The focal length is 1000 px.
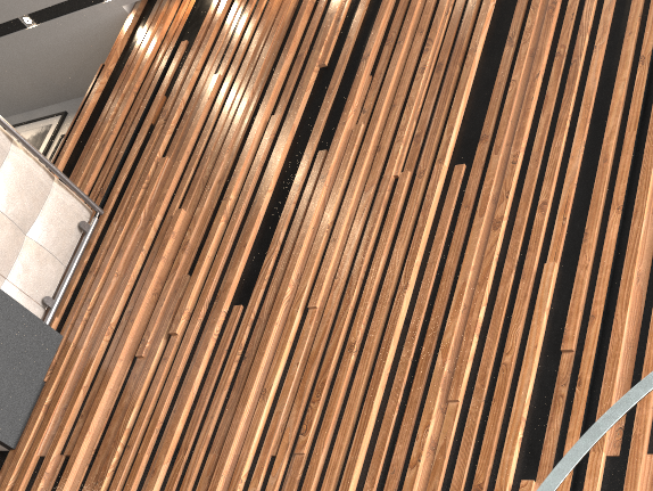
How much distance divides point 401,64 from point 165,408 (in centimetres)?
191

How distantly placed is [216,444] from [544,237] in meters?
1.48

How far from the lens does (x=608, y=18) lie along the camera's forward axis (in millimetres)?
4173

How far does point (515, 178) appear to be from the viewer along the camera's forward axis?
12.7 feet

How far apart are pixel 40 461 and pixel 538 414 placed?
92.7 inches

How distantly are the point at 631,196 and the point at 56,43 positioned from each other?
189 inches

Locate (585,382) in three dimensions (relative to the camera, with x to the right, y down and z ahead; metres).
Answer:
(0.82, 0.43, 3.10)

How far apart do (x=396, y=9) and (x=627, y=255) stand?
221cm

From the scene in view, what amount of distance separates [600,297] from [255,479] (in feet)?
4.62

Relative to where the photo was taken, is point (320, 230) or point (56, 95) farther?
point (56, 95)

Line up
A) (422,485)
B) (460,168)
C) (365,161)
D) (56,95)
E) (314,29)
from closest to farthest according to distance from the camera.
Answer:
(422,485), (460,168), (365,161), (314,29), (56,95)

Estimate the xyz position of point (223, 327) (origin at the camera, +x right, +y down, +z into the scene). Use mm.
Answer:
(-438, 352, 4303)

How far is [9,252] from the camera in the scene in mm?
4804

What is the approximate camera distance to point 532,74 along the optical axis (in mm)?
4184

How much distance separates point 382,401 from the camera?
355cm

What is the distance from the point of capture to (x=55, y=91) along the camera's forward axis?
762 centimetres

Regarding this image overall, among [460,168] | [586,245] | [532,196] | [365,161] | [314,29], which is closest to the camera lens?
[586,245]

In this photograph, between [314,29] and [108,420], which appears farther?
[314,29]

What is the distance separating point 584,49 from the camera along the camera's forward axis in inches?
163

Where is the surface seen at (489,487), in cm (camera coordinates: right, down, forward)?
(52, 76, 308)

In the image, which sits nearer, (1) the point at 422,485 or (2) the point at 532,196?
(1) the point at 422,485

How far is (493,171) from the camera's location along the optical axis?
3.95 meters

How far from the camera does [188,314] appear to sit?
447cm
